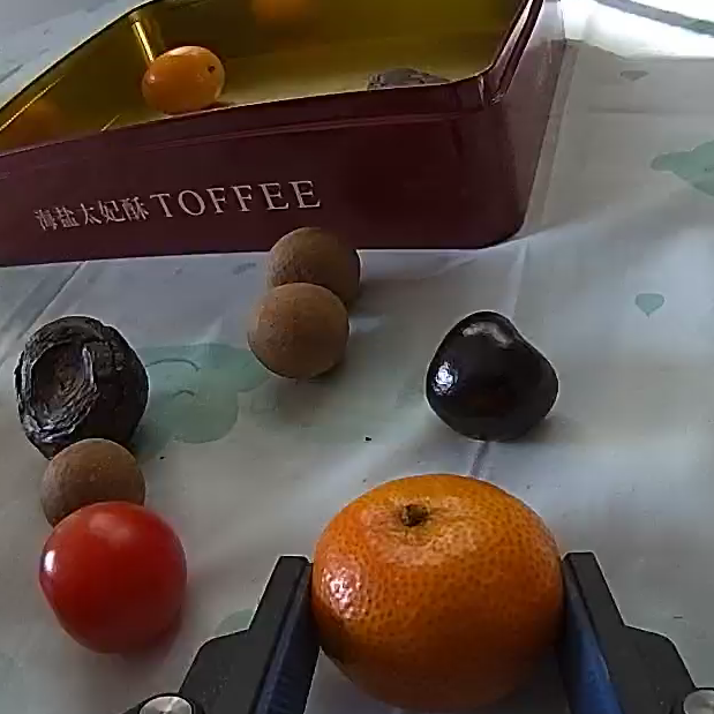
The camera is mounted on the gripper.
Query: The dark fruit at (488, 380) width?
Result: around 0.026 m
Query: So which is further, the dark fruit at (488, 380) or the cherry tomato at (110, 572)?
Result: the dark fruit
